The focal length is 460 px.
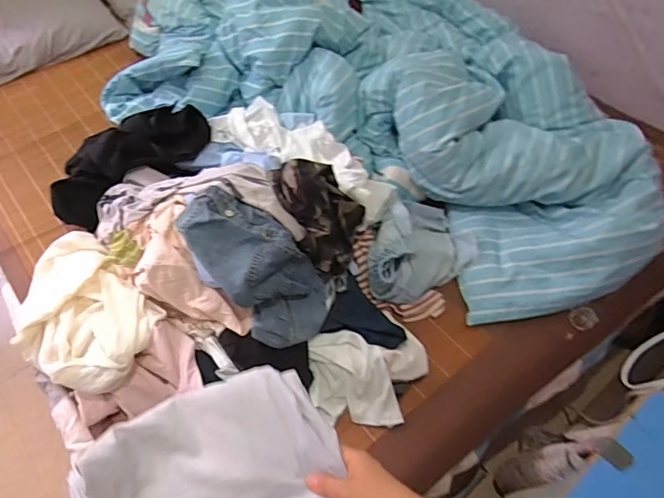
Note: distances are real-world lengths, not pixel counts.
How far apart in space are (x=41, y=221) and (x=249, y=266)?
1.955 ft

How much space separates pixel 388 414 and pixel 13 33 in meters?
1.51

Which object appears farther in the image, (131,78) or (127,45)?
(127,45)

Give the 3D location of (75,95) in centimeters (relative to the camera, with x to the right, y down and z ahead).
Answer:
(-75.8, -45.2, 127.1)

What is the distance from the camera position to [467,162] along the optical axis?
104.9 cm

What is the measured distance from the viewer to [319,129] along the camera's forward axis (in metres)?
1.05

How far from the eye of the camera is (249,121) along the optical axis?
1.08 meters

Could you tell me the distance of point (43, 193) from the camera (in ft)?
3.46

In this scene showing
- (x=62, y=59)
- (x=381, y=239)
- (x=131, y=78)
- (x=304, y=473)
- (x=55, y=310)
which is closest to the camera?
(x=304, y=473)

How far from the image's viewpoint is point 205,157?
1.06 metres

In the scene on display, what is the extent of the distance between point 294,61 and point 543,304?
2.541 feet

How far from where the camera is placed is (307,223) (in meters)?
0.87

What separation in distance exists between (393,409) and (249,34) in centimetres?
91.6

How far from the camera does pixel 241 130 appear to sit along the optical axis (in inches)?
42.14

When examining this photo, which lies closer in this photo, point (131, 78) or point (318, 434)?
point (318, 434)

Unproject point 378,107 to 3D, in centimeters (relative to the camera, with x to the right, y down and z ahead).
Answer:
(9.7, -32.5, 111.3)

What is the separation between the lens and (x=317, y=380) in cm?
88.1

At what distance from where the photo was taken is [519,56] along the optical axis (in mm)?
1179

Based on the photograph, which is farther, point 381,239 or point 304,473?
point 381,239

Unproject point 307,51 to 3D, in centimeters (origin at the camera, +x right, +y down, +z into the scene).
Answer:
(-6.7, -47.6, 113.9)

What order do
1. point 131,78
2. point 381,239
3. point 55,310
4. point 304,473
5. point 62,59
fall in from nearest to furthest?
point 304,473, point 55,310, point 381,239, point 131,78, point 62,59

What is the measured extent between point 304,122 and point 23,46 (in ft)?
3.03

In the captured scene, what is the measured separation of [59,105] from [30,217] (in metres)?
0.42
